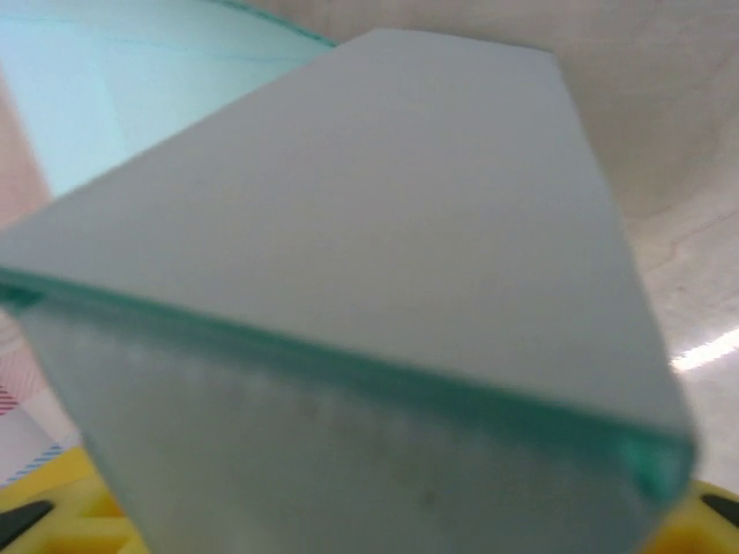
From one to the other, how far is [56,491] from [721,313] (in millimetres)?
136

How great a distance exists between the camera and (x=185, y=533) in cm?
5.5

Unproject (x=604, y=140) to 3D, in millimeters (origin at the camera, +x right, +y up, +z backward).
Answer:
(53, 31, -100)

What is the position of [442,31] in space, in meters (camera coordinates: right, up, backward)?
(0.019, 0.059, -0.107)

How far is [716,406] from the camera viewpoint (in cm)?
11.6

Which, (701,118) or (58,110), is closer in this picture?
(701,118)

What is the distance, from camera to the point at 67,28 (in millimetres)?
149

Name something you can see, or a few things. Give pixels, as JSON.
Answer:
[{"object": "box", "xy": [346, 266]}]

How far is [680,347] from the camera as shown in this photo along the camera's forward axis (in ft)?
0.372

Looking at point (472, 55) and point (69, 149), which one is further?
point (69, 149)

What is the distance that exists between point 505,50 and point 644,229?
5.2 centimetres

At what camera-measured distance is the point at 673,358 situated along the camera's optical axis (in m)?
0.116

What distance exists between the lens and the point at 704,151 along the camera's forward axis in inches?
3.61

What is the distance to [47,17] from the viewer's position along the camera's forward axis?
0.500 feet

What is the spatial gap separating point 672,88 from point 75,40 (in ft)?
0.568

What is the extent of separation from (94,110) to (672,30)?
173mm

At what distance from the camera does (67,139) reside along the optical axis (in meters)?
0.176

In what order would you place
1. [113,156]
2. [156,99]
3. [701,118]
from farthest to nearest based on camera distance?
[113,156] → [156,99] → [701,118]
